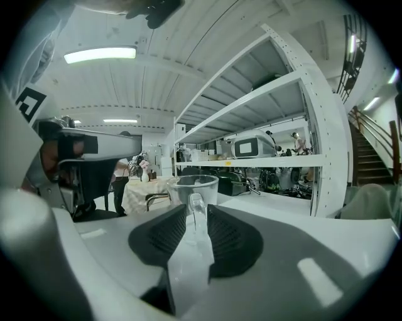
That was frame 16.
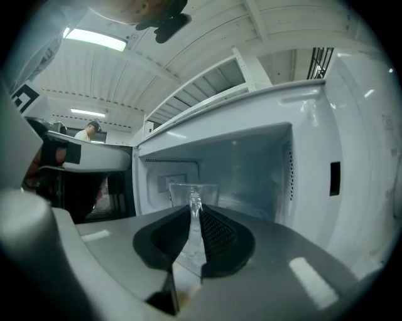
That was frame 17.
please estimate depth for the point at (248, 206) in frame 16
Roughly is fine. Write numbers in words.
two feet

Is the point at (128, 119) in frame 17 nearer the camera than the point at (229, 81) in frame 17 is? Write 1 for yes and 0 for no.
0

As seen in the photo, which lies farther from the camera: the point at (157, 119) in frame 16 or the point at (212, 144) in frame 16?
the point at (212, 144) in frame 16

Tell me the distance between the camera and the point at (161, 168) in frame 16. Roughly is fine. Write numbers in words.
thirteen feet

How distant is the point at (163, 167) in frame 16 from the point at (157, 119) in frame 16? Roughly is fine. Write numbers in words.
seven feet

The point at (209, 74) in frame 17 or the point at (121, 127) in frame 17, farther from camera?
the point at (121, 127) in frame 17

